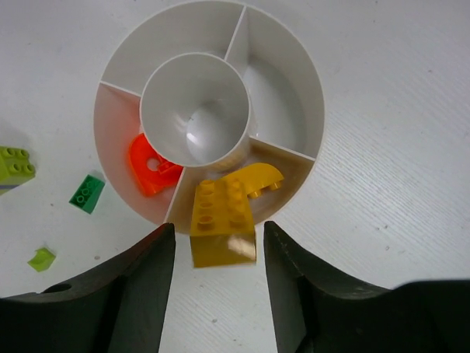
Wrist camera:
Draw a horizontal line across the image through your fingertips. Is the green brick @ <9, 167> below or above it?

Above.

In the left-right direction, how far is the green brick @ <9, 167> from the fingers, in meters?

Left by 0.197 meters.

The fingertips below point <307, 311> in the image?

No.

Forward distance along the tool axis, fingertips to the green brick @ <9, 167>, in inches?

4.5 inches.

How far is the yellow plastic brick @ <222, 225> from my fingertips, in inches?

0.3 inches.

